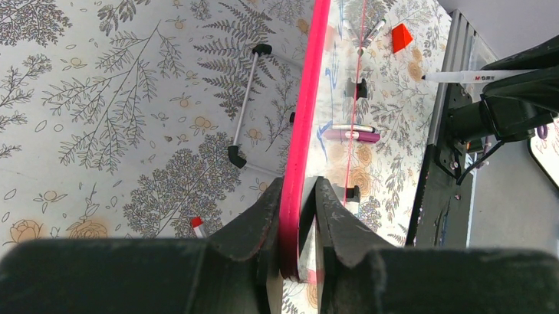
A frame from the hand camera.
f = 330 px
(1) Suppose the robot picks up the metal rod at pixel column 235, row 141, then the white marker at pixel column 465, row 76. Which way does its hand move between the picks, left or right?
A) left
B) right
Solution: B) right
(2) From the camera's view, if a tape measure were pulled out from the gripper to reach the metal rod at pixel column 235, row 141, which way would it extend, right or left?
A) left
B) right
Solution: A) left
(3) On which side should I place a label so it stays clear of the white marker at pixel column 465, row 76, right or left?
A) right
B) left
Solution: B) left
